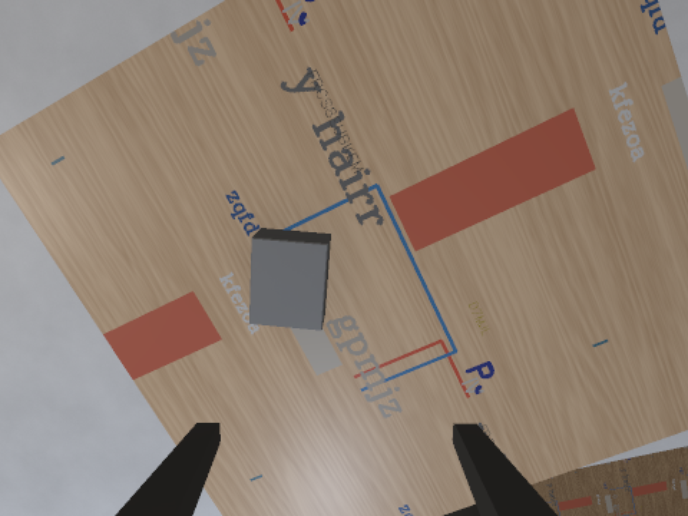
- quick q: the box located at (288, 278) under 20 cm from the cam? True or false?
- False.
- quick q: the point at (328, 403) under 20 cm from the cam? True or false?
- False.
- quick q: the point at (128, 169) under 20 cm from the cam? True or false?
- False.
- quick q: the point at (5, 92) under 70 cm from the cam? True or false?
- True.
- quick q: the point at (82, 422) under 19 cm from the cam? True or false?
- False.
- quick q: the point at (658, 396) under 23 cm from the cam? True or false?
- False.
